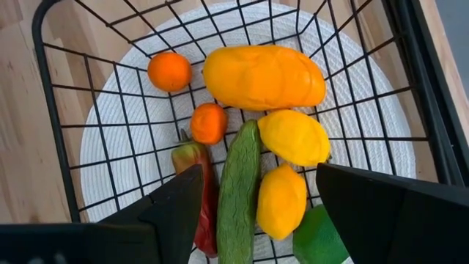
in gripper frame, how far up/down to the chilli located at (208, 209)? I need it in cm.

10.1 down

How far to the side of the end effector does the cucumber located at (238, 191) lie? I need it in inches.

0.4 to the left

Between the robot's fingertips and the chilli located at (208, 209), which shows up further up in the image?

the robot's fingertips

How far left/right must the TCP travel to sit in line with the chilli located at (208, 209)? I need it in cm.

4.2 to the left

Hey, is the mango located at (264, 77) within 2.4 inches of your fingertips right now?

no

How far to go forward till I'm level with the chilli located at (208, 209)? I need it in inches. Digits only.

4.0

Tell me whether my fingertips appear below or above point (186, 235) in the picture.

above

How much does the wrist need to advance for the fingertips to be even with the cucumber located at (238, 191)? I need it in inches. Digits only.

3.8

